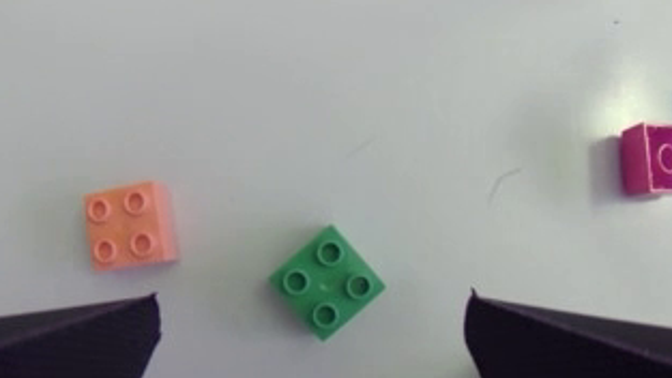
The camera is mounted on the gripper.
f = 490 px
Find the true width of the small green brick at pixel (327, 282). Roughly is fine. 0.03 m.
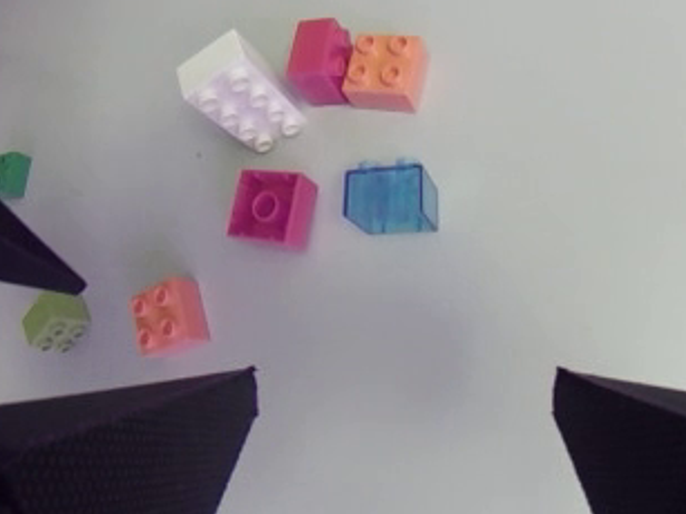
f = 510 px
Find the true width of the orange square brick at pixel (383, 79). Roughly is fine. 0.03 m.
